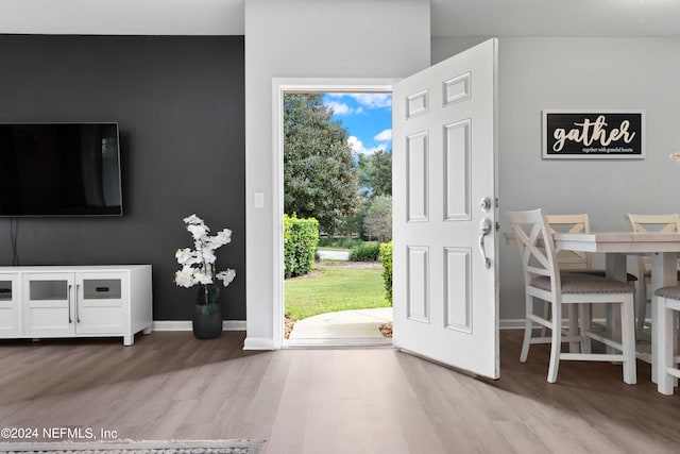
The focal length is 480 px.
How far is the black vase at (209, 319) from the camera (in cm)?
404.7
